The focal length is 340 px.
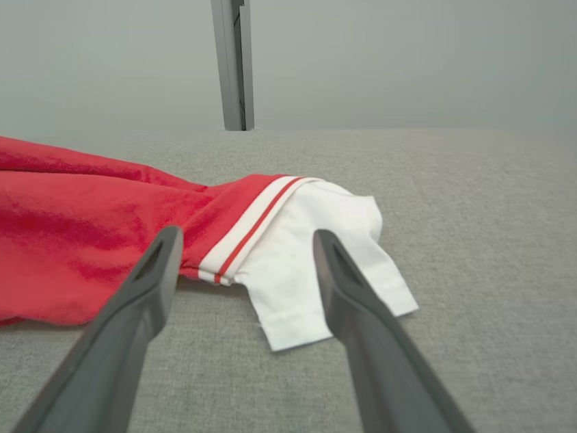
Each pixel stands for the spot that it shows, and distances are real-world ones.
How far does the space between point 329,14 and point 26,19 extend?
55.9 centimetres

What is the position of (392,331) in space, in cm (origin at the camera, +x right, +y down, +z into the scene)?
(2.2, 2.4, 7.3)

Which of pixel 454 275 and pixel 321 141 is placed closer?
pixel 454 275

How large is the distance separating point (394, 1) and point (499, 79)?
9.23 inches

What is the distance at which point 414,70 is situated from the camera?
62.0cm

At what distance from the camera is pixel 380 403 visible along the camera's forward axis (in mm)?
64

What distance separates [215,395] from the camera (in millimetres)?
147

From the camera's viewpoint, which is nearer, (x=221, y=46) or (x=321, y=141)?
(x=321, y=141)

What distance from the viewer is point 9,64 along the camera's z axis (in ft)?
1.987

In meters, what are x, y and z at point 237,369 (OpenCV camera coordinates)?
(-0.025, 0.073, 0.157)

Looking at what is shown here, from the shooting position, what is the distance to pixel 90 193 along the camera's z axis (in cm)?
20.5

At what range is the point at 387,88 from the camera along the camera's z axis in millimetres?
641

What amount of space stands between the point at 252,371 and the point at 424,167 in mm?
243

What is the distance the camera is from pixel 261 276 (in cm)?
18.3

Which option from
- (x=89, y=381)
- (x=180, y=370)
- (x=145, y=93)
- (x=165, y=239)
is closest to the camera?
(x=89, y=381)

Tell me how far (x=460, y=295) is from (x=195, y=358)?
149mm

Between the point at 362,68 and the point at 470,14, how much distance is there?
0.182 metres

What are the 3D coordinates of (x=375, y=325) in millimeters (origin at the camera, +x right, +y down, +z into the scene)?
(19, 24, 74)

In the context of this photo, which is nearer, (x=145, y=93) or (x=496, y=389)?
(x=496, y=389)

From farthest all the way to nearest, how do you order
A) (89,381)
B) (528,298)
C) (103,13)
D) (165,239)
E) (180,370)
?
1. (103,13)
2. (528,298)
3. (180,370)
4. (165,239)
5. (89,381)

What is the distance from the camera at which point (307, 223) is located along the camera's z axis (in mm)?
204

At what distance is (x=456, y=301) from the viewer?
0.638 feet

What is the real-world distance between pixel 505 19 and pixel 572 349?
1.939 ft
